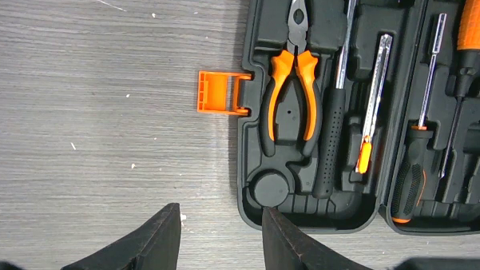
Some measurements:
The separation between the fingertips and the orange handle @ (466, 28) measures 11.8 in.
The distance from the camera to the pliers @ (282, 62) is 10.5 in.
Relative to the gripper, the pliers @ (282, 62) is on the right.
